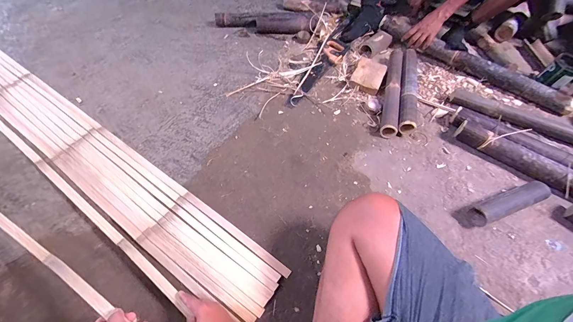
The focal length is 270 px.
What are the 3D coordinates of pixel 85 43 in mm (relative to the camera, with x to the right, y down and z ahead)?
(-835, -489, 1141)

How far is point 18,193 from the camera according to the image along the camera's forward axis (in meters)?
0.75

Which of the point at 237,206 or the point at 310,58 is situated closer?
the point at 237,206

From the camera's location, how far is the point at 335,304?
497mm

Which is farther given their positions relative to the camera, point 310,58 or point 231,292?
point 310,58

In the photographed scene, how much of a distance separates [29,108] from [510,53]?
1959mm

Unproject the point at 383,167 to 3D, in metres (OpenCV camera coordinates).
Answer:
(0.305, 0.021, 0.862)

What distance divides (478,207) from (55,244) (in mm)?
1086

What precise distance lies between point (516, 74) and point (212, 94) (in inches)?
49.36

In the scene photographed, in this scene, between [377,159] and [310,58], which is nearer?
[377,159]

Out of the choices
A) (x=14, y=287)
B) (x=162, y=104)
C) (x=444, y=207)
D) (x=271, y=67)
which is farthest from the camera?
(x=271, y=67)

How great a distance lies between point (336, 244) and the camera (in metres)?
0.54

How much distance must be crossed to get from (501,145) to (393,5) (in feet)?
2.86

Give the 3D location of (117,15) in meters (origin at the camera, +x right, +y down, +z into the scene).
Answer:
(-0.790, -0.681, 1.279)

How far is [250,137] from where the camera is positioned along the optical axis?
917 mm

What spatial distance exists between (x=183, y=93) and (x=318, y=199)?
63.1 centimetres

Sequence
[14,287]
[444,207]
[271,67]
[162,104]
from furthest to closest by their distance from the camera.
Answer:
[271,67] > [162,104] > [444,207] > [14,287]

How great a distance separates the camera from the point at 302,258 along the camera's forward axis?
681 mm

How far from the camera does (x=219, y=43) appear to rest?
1.20 meters

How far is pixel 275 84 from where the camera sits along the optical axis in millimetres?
1065

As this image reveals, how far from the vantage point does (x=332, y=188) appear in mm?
813

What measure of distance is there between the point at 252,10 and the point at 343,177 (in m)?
1.03

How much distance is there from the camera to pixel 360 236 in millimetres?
505
